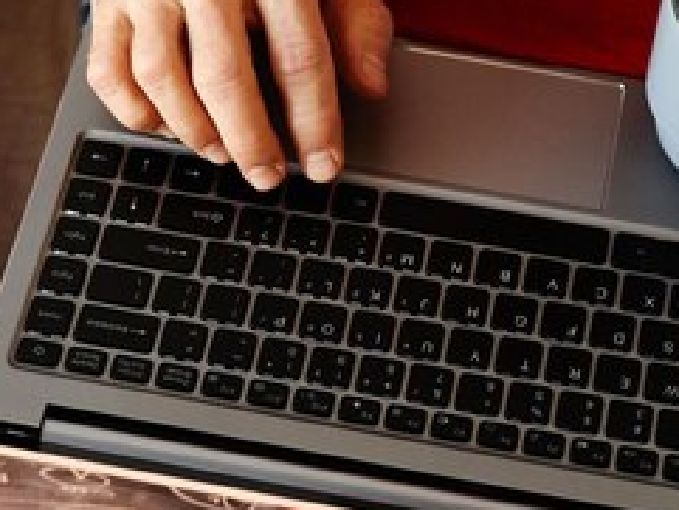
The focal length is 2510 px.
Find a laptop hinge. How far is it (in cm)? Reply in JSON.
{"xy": [401, 497], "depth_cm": 87.8}
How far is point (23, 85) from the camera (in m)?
1.049
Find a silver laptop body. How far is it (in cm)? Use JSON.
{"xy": [432, 477], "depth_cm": 88.0}
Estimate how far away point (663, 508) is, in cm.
87.1
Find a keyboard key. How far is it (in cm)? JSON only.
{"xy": [494, 226], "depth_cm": 90.8}
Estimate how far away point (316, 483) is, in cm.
88.0
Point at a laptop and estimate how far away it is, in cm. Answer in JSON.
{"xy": [409, 415], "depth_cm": 88.3}
